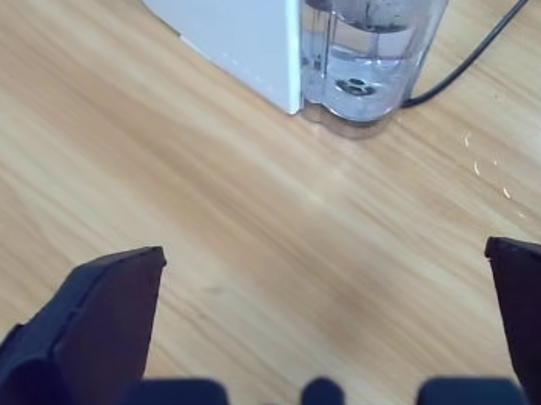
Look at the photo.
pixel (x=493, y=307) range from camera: 0.318 m.
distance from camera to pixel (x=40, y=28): 0.445 m.
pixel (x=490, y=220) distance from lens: 0.348 m.
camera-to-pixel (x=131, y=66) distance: 0.424 m.
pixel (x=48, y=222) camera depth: 0.365 m.
